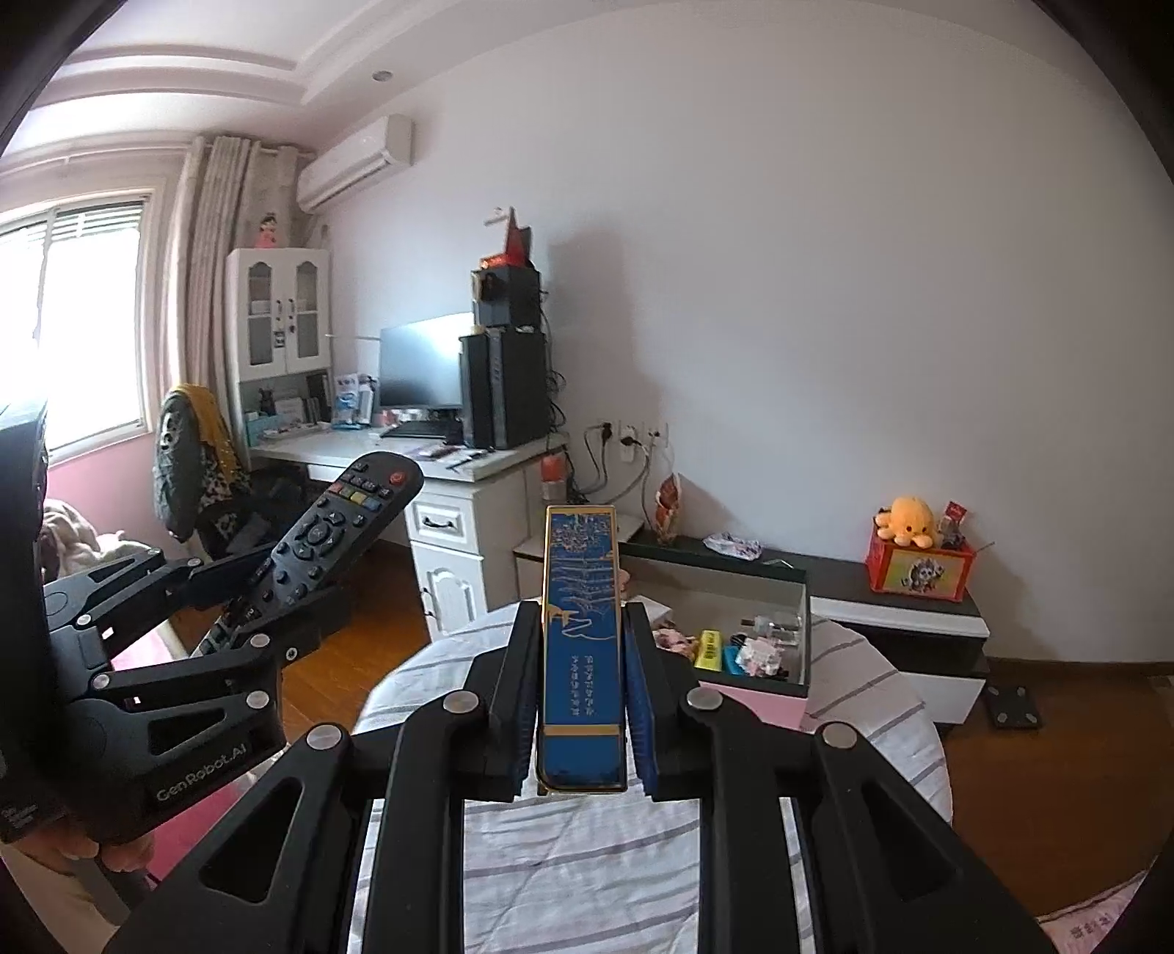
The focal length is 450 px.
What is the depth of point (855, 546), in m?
1.264
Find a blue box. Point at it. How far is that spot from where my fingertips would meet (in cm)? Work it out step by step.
Where the fingertips would meet: at (581, 627), depth ~ 12.9 cm
Blue box: at (582, 639), depth ~ 10.0 cm
Forward = object depth - fingertip depth = 10.0 - 12.9 = -2.9 cm
Right of the fingertips ~ 0.0 cm
Down from the fingertips ~ -0.6 cm
Distance = sqrt(forward**2 + right**2 + down**2) = sqrt((-2.9)**2 + 0.0**2 + (-0.6)**2) = 3.0 cm
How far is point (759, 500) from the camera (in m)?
1.376
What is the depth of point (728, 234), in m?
1.179
